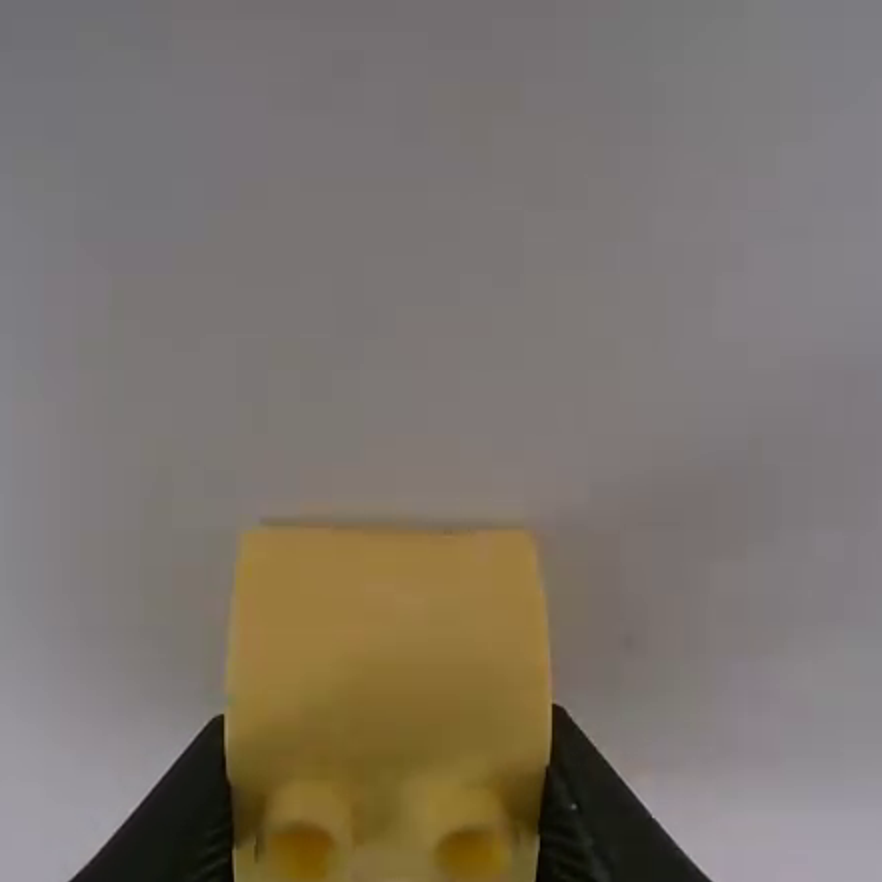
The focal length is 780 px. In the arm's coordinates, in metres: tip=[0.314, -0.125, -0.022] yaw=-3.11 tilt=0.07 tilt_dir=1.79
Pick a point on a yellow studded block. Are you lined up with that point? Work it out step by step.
Yellow studded block: at (389, 649)
Where the gripper would land: (385, 756)
Error right in the picture ≈ 0.001 m
Error up in the picture ≈ 0.024 m
Picture right, in the arm's axes = (cos(yaw), sin(yaw)) = (cos(-3.11), sin(-3.11)) = (-1.000, -0.032)
Picture up, in the arm's axes = (-sin(yaw), cos(yaw)) = (0.032, -1.000)
Move = error right × picture right + error up × picture up = 0.001 × (-1.000, -0.032) + 0.024 × (0.032, -1.000) = (0.000, -0.024) m
New position = tip + move = (0.314, -0.125) + (0.000, -0.024) = (0.314, -0.149) m
Distance to move = √(0.000² + (-0.024)²) = 0.024 m
Lined up (within 0.02 m)? 0.024 ≥ 0.02, so no
